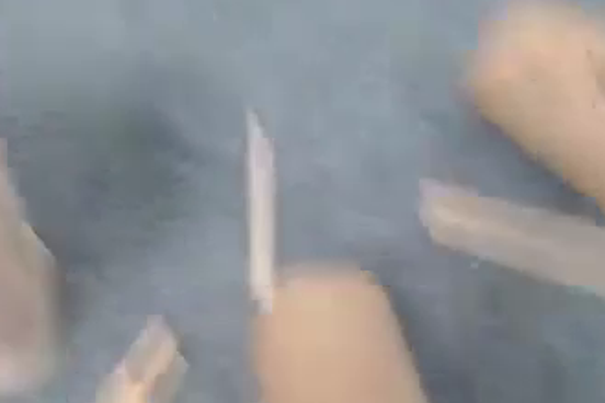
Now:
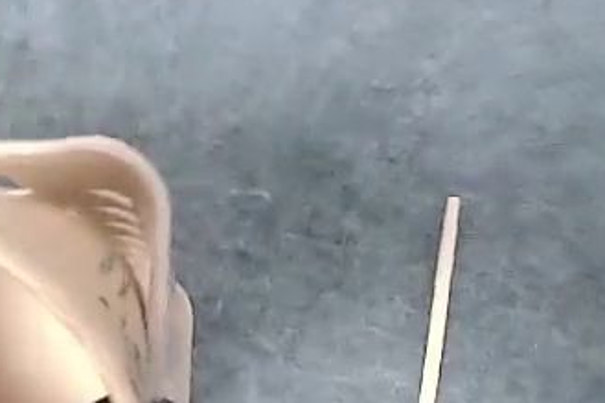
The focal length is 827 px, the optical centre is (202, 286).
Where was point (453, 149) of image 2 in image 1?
[248, 93]
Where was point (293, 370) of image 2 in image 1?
[142, 285]
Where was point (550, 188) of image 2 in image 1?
[331, 109]
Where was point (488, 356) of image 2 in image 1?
[304, 245]
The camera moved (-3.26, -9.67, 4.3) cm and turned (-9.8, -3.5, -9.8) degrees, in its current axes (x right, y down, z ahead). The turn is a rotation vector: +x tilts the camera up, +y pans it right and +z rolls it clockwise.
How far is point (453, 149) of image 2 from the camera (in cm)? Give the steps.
Match in image 1: (248, 93)
Lens distortion: small
With the camera's turn undone = (248, 93) rotated by (9.8, 3.5, 9.8) degrees = (350, -49)
Parallax in y = -49 - 149 = -198 px
Pixels from centre = -49 - 286 = -335 px
Depth = (focal length × move down - pixels from centre × move ahead) / parallax = (827 × (-9.67) - (-335) × 4.3) / (-198) = (-7997.09 - (-1440.5)) / (-198) = -6556.59 / (-198) = 33.1 cm
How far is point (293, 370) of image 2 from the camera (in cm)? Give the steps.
Match in image 1: (142, 285)
Lens distortion: small
With the camera's turn undone = (142, 285) rotated by (9.8, 3.5, 9.8) degrees = (205, 137)
Parallax in y = 137 - 370 = -233 px
Pixels from centre = 137 - 286 = -149 px
Depth = (focal length × move down - pixels from centre × move ahead) / parallax = (827 × (-9.67) - (-149) × 4.3) / (-233) = (-7997.09 - (-640.7)) / (-233) = -7356.39 / (-233) = 31.6 cm
